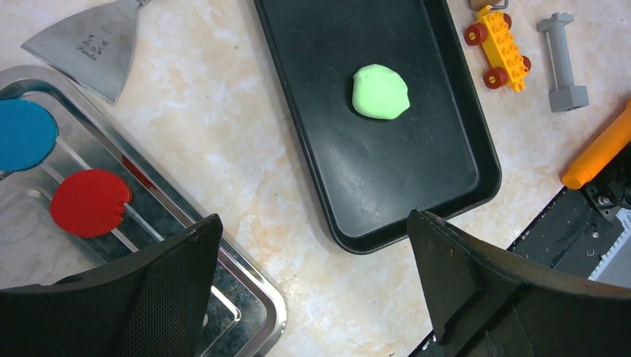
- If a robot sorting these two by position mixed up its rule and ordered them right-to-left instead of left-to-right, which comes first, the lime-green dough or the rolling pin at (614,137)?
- The rolling pin
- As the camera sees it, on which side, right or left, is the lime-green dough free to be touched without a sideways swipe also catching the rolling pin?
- Left
